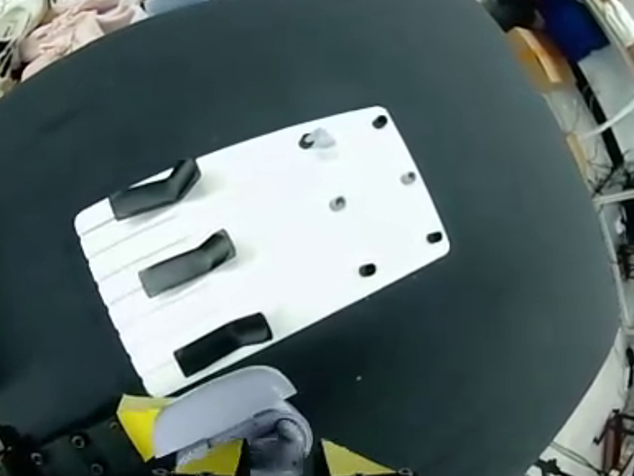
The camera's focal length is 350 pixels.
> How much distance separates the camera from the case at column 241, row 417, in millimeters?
91
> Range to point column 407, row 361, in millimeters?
300
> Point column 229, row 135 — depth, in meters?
0.286
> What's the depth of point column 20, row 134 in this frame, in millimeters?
227
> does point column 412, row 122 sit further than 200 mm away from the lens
Yep.
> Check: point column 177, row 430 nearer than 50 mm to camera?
Nope.
